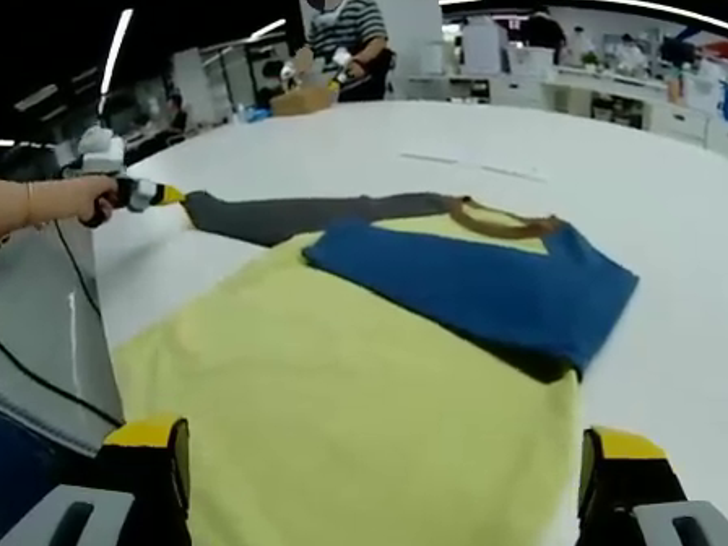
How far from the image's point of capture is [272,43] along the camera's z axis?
4514 millimetres

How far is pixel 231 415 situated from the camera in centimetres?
21.7

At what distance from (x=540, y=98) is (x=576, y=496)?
246.9 cm

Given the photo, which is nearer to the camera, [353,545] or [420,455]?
[353,545]

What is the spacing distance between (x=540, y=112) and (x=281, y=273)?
947mm

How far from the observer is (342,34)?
4.661 feet

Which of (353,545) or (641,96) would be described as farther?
(641,96)

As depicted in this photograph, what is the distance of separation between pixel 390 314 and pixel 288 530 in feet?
0.597

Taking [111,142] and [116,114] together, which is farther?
[116,114]

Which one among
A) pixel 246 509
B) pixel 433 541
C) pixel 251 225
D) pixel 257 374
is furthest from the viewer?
pixel 251 225

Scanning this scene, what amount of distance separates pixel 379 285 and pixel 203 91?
5768 millimetres

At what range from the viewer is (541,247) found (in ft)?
1.021

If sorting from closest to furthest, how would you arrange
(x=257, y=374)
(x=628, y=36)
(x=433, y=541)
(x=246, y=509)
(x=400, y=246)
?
(x=433, y=541), (x=246, y=509), (x=257, y=374), (x=400, y=246), (x=628, y=36)

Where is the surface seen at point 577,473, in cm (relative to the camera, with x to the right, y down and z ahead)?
(11.7, 11.3, 14.1)

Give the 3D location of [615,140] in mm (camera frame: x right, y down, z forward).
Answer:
(585, -311, 608)

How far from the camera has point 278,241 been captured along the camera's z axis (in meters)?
0.415

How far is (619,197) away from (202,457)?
0.562m

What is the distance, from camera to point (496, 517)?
135mm

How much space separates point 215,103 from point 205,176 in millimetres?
5074

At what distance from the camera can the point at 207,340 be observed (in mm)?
286

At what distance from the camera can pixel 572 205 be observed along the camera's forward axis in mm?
383

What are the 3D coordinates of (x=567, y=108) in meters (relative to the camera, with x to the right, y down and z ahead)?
(1.761, -1.441, 2.373)

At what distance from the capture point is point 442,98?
8.971 ft
